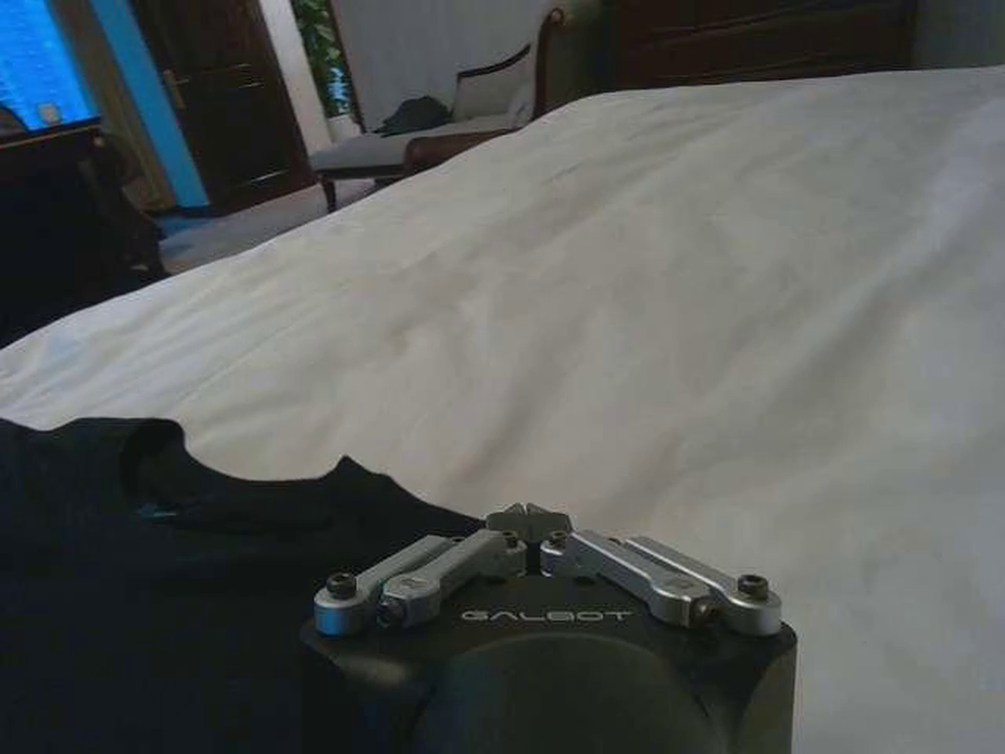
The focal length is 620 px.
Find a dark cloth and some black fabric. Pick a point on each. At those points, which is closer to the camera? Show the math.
Dark cloth: at (424, 113), depth ≈ 357.6 cm
Black fabric: at (162, 577), depth ≈ 26.8 cm
Depths: 26.8 < 357.6
Closer to the camera: black fabric
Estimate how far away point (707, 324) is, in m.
0.370
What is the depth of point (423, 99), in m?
3.659
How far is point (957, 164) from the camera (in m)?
0.506
